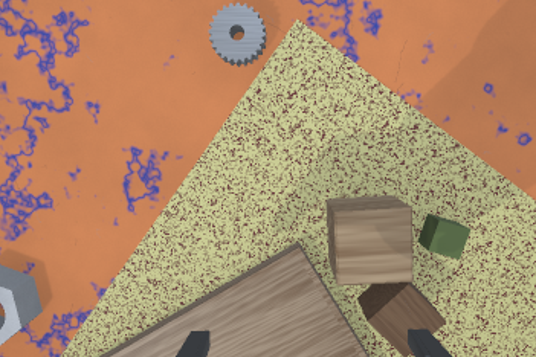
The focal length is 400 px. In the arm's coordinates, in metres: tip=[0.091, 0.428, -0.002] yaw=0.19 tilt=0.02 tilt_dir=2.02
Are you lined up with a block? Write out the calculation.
Block: pixel (370, 240)
Going straight down, the gripper lands at: (301, 280)
Offset right in the image ≈ 0.032 m
Offset up in the image ≈ 0.033 m
Image right, in the arm's axes = (cos(yaw), sin(yaw)) = (cos(0.19), sin(0.19)) = (0.982, 0.189)
Image up, in the arm's axes = (-sin(yaw), cos(yaw)) = (-0.189, 0.982)
Move = offset right × image right + offset up × image up = 0.032 × (0.982, 0.189) + 0.033 × (-0.189, 0.982) = (0.025, 0.038) m
New position = tip + move = (0.091, 0.428) + (0.025, 0.038) = (0.116, 0.466) m
Distance to move = √(0.025² + 0.038²) = 0.045 m
Lined up (within 0.02 m)? 0.045 ≥ 0.02, so no
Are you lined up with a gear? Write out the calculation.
Gear: pixel (232, 26)
Going straight down, the gripper lands at: (301, 280)
Offset right in the image ≈ -0.034 m
Offset up in the image ≈ 0.138 m
Image right, in the arm's axes = (cos(yaw), sin(yaw)) = (cos(0.19), sin(0.19)) = (0.982, 0.189)
Image up, in the arm's axes = (-sin(yaw), cos(yaw)) = (-0.189, 0.982)
Move = offset right × image right + offset up × image up = -0.034 × (0.982, 0.189) + 0.138 × (-0.189, 0.982) = (-0.059, 0.129) m
New position = tip + move = (0.091, 0.428) + (-0.059, 0.129) = (0.032, 0.557) m
Distance to move = √((-0.059)² + 0.129²) = 0.142 m
Lined up (within 0.02 m)? 0.142 ≥ 0.02, so no
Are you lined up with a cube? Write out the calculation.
Cube: pixel (399, 311)
Going straight down, the gripper lands at: (301, 280)
Offset right in the image ≈ 0.049 m
Offset up in the image ≈ -0.007 m
Image right, in the arm's axes = (cos(yaw), sin(yaw)) = (cos(0.19), sin(0.19)) = (0.982, 0.189)
Image up, in the arm's axes = (-sin(yaw), cos(yaw)) = (-0.189, 0.982)
Move = offset right × image right + offset up × image up = 0.049 × (0.982, 0.189) + (-0.007) × (-0.189, 0.982) = (0.049, 0.002) m
New position = tip + move = (0.091, 0.428) + (0.049, 0.002) = (0.140, 0.430) m
Distance to move = √(0.049² + 0.002²) = 0.049 m
Lined up (within 0.02 m)? 0.049 ≥ 0.02, so no
